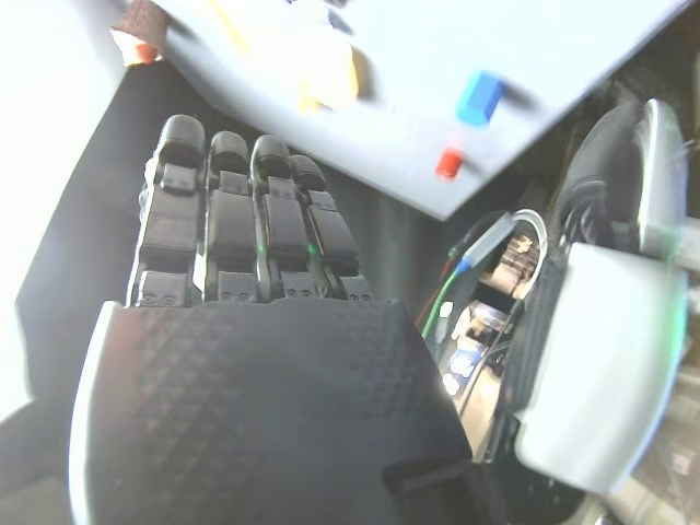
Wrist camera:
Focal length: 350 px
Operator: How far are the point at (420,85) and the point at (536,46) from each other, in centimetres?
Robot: I get 13.0 centimetres.
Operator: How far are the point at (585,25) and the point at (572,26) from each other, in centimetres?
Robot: I get 0.8 centimetres.
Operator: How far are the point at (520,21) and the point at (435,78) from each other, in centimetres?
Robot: I get 10.9 centimetres.
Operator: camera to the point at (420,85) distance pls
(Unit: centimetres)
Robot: I'd estimate 35.3 centimetres.
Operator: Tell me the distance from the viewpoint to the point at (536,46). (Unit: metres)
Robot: Looks like 0.244 metres.
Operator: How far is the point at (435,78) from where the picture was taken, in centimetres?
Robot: Around 33.1 centimetres.
